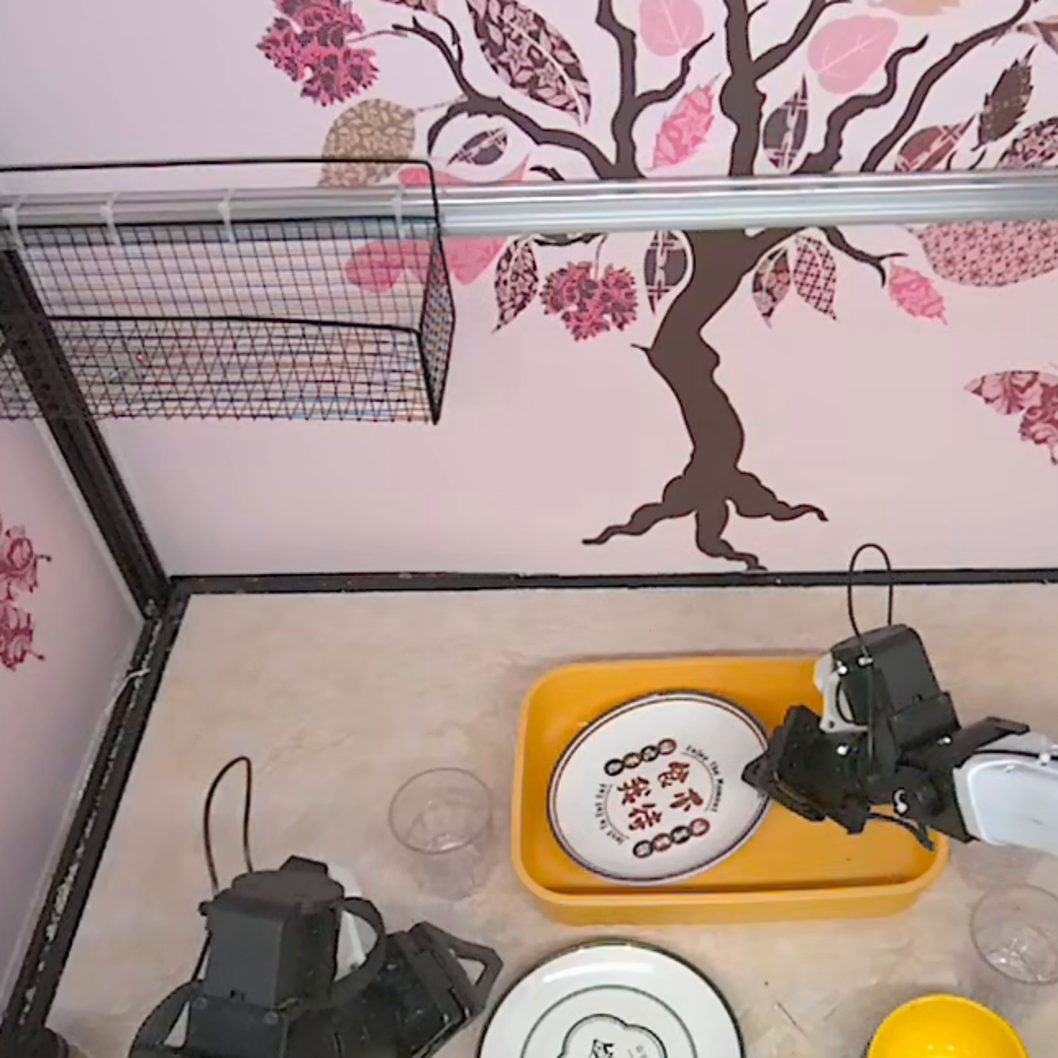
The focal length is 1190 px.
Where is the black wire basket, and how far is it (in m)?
(18, 325), 0.988 m
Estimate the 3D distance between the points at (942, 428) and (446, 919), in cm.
65.5
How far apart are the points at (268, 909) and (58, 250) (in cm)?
63.6
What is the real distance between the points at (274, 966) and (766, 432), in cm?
75.8
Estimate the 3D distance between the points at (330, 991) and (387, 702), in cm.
55.7
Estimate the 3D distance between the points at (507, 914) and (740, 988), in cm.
20.3
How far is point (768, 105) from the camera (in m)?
0.909
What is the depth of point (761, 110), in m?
0.914
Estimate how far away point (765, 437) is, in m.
1.170
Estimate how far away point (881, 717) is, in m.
0.809
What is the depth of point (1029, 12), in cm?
85.5
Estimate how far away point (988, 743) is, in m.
0.751
